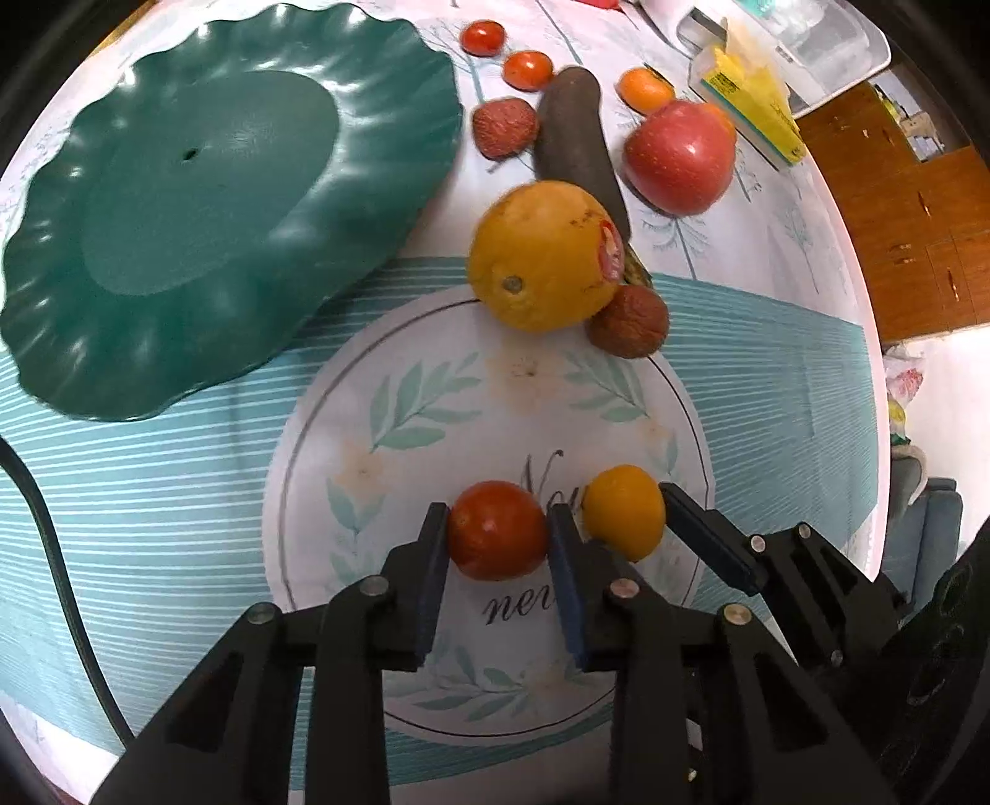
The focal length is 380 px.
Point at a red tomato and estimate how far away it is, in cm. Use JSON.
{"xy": [496, 529], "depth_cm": 10.5}
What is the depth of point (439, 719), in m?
0.123
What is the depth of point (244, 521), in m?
0.108
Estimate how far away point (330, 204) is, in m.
0.116
